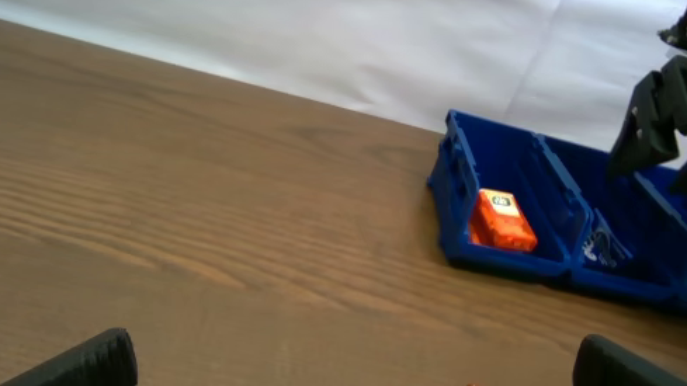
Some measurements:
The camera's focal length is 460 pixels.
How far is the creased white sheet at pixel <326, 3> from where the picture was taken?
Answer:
54.4 centimetres
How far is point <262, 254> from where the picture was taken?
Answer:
34.9 centimetres
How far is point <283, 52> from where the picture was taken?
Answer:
58.1 centimetres
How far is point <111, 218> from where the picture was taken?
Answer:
34.2 centimetres
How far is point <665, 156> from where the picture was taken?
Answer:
30.6 centimetres
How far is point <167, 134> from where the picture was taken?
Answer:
45.8 centimetres
